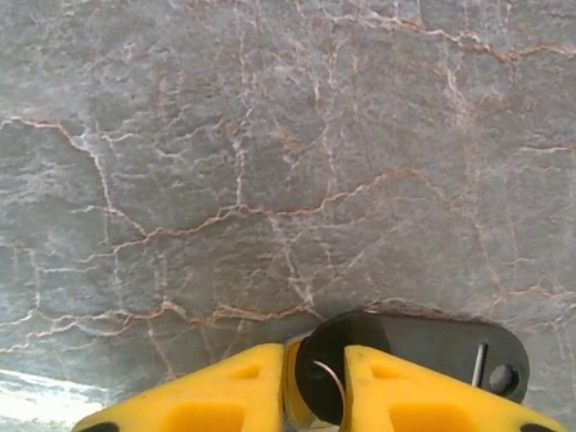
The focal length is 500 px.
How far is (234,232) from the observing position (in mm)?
95

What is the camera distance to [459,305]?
0.10 metres

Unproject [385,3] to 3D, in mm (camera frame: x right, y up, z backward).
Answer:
(18, 40, -92)

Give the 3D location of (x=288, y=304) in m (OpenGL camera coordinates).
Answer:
(0.000, -0.017, -0.098)

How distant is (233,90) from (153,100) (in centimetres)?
1.4

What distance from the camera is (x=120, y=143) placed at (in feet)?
0.30

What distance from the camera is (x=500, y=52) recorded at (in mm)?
95

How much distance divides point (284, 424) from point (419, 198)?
5.1 cm

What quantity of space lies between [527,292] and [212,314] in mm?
64

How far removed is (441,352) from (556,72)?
61 mm

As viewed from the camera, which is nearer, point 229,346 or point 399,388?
point 399,388

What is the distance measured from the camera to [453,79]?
95mm

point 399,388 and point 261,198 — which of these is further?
point 261,198

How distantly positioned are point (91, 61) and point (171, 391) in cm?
5.7

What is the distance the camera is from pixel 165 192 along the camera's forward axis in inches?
3.64

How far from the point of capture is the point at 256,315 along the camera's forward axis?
9.7cm

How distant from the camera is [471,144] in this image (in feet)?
0.32

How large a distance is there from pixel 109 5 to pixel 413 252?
0.07 metres

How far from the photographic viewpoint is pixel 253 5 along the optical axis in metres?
0.09

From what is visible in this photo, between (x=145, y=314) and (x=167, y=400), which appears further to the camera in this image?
(x=145, y=314)

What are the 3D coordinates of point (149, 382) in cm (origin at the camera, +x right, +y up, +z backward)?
(-2.5, -3.1, -9.7)
